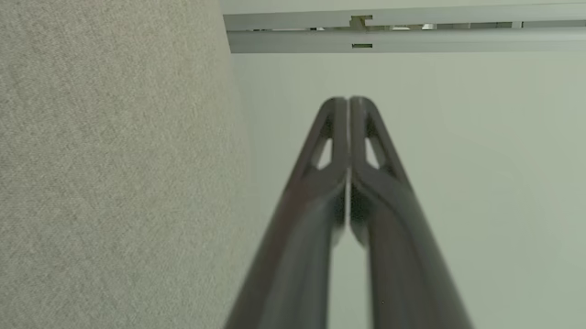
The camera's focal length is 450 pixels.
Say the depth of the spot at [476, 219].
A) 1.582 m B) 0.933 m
B) 0.933 m
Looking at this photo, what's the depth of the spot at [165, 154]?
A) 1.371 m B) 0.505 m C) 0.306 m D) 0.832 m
C) 0.306 m
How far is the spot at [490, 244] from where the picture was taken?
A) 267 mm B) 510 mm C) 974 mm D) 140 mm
C) 974 mm
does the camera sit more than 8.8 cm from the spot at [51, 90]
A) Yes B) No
A) Yes
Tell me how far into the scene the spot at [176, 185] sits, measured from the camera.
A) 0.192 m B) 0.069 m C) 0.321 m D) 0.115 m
C) 0.321 m
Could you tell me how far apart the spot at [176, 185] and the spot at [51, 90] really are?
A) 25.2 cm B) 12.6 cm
B) 12.6 cm
